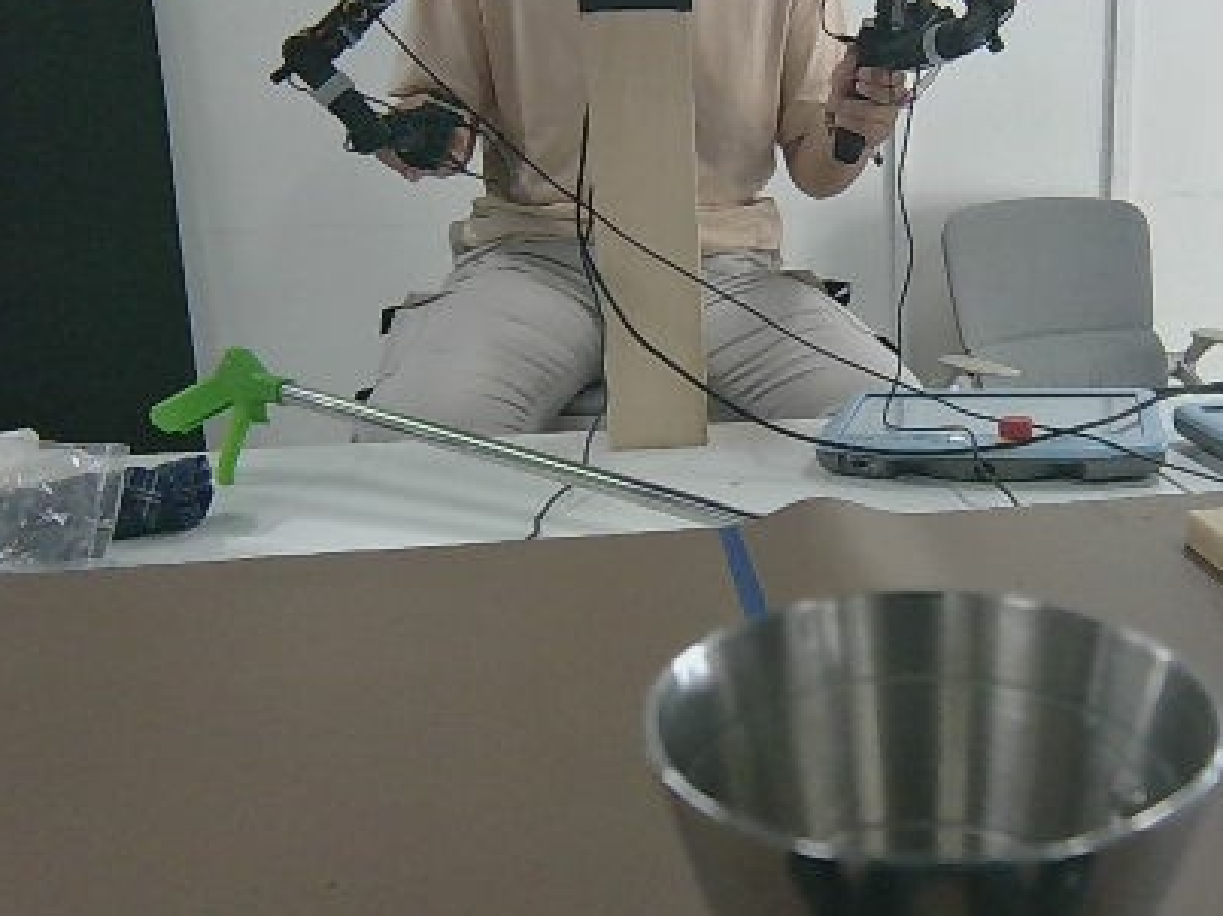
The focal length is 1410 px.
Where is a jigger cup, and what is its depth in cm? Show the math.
Position in the image: (881, 875)
Opposite edges: (699, 881), (1166, 881)
Size in the image = 1166 - 699 = 467 px
True size ~ 6.3 cm
Distance = focal length * true size / size in the image = 1410 * 6.3 / 467 = 19.0 cm
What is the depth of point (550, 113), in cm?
169.3
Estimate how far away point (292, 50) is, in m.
1.373
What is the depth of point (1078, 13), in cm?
263.4
